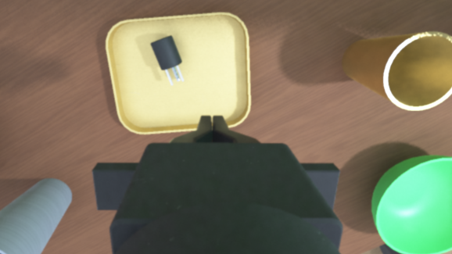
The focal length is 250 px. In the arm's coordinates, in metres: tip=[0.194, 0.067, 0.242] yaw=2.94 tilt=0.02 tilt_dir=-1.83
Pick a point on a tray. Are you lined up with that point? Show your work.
Tray: pixel (201, 68)
Spot straight below the gripper: (206, 78)
Error right in the picture ~ -0.006 m
Error up in the picture ~ 0.011 m
Picture right, in the arm's axes = (cos(yaw), sin(yaw)) = (cos(2.94), sin(2.94)) = (-0.980, 0.200)
Picture up, in the arm's axes = (-sin(yaw), cos(yaw)) = (-0.200, -0.980)
Move = error right * picture right + error up * picture up = -0.006 * (-0.980, 0.200) + 0.011 * (-0.200, -0.980) = (0.004, -0.012) m
Goal = tip + move = (0.194, 0.067) + (0.004, -0.012) = (0.198, 0.055) m
Distance to move = sqrt(0.004**2 + (-0.012)**2) = 0.013 m
Lined up (within 0.02 m)? 0.013 < 0.02, so yes
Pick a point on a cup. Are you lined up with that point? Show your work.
Cup: pixel (409, 70)
Spot straight below the gripper: (206, 78)
Error right in the picture ~ 0.207 m
Error up in the picture ~ 0.016 m
Picture right, in the arm's axes = (cos(yaw), sin(yaw)) = (cos(2.94), sin(2.94)) = (-0.980, 0.200)
Picture up, in the arm's axes = (-sin(yaw), cos(yaw)) = (-0.200, -0.980)
Move = error right * picture right + error up * picture up = 0.207 * (-0.980, 0.200) + 0.016 * (-0.200, -0.980) = (-0.206, 0.026) m
Goal = tip + move = (0.194, 0.067) + (-0.206, 0.026) = (-0.012, 0.093) m
Distance to move = sqrt((-0.206)**2 + 0.026**2) = 0.208 m
Lined up (within 0.02 m)? 0.208 >= 0.02, so no
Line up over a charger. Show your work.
Charger: pixel (167, 56)
Spot straight below the gripper: (206, 78)
Error right in the picture ~ -0.041 m
Error up in the picture ~ 0.027 m
Picture right, in the arm's axes = (cos(yaw), sin(yaw)) = (cos(2.94), sin(2.94)) = (-0.980, 0.200)
Picture up, in the arm's axes = (-sin(yaw), cos(yaw)) = (-0.200, -0.980)
Move = error right * picture right + error up * picture up = -0.041 * (-0.980, 0.200) + 0.027 * (-0.200, -0.980) = (0.035, -0.035) m
Goal = tip + move = (0.194, 0.067) + (0.035, -0.035) = (0.229, 0.032) m
Distance to move = sqrt(0.035**2 + (-0.035)**2) = 0.049 m
Lined up to begin with (within 0.02 m)? 0.049 >= 0.02, so no
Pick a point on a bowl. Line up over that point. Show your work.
Bowl: pixel (417, 205)
Spot straight below the gripper: (206, 78)
Error right in the picture ~ 0.290 m
Error up in the picture ~ -0.177 m
Picture right, in the arm's axes = (cos(yaw), sin(yaw)) = (cos(2.94), sin(2.94)) = (-0.980, 0.200)
Picture up, in the arm's axes = (-sin(yaw), cos(yaw)) = (-0.200, -0.980)
Move = error right * picture right + error up * picture up = 0.290 * (-0.980, 0.200) + (-0.177) * (-0.200, -0.980) = (-0.249, 0.231) m
Goal = tip + move = (0.194, 0.067) + (-0.249, 0.231) = (-0.055, 0.298) m
Distance to move = sqrt((-0.249)**2 + 0.231**2) = 0.340 m
Lined up to begin with (within 0.02 m)? 0.340 >= 0.02, so no
